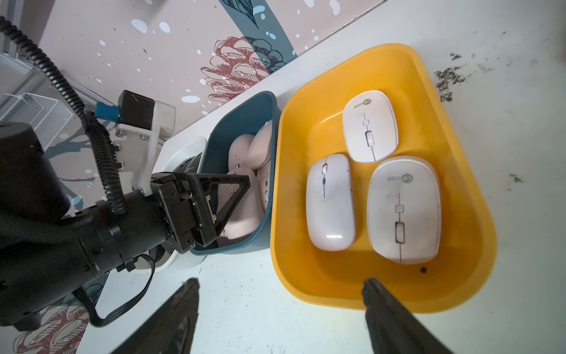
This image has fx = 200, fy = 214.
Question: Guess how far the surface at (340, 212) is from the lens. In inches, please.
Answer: About 8.4 inches.

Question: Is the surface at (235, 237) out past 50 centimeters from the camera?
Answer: No.

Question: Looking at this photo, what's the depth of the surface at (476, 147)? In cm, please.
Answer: About 18.8 centimeters.

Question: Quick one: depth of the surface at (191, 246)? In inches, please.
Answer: About 7.5 inches.

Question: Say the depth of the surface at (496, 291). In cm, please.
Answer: About 14.6 centimeters.

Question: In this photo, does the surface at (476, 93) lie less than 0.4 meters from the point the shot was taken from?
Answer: Yes.

